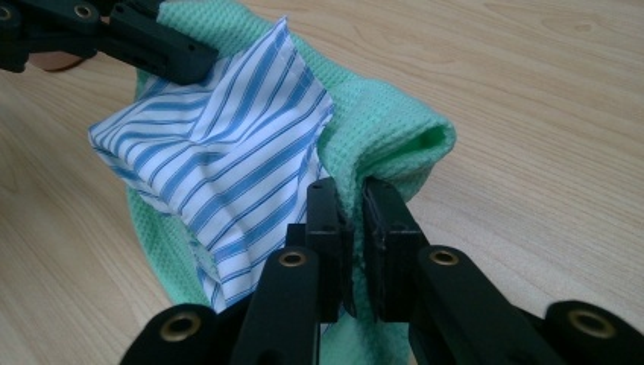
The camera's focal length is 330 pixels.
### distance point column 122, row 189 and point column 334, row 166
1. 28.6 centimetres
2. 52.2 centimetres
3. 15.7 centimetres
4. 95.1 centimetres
3

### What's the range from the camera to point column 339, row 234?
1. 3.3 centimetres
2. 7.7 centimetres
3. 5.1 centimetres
2

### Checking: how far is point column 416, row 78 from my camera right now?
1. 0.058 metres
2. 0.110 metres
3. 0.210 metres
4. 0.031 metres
3

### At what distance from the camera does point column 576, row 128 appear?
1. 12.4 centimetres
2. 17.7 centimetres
2

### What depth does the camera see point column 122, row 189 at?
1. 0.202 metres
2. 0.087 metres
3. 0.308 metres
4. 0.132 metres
1

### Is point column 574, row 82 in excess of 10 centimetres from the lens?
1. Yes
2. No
1

